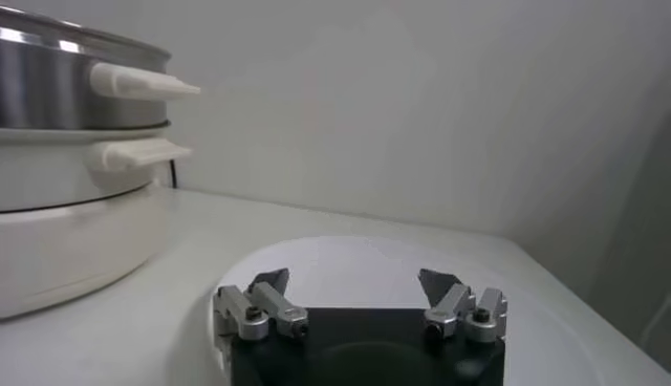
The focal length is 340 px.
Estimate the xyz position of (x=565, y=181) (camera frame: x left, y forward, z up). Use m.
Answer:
(-0.397, 0.598, 0.022)

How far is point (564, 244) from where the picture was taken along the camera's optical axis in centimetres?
62.8

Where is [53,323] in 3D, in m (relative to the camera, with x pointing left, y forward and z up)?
(0.227, 0.271, -0.102)

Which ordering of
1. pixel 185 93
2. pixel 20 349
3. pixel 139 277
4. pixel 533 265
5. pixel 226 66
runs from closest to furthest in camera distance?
pixel 20 349 < pixel 185 93 < pixel 139 277 < pixel 533 265 < pixel 226 66

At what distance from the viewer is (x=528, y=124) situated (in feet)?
1.89

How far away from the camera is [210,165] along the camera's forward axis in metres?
0.63

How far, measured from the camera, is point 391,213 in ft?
2.07

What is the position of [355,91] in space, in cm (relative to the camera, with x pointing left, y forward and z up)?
(-2.8, 58.2, 17.4)

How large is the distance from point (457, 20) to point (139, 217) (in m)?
0.53

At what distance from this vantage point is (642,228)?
608mm

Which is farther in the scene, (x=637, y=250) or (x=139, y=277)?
(x=637, y=250)

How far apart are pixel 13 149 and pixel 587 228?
779mm

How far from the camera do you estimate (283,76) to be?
1.920 feet

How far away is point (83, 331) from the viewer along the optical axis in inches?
10.49

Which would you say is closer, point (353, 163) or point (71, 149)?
point (71, 149)

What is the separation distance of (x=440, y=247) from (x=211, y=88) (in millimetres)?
473

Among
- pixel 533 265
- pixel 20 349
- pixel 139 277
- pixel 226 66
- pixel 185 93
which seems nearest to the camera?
pixel 20 349

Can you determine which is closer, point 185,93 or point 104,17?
point 185,93

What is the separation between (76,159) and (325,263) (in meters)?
0.26

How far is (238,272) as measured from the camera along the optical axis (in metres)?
0.34

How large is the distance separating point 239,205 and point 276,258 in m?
0.26

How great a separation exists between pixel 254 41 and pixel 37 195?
16.65 inches

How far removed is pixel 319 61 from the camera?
1.888 ft
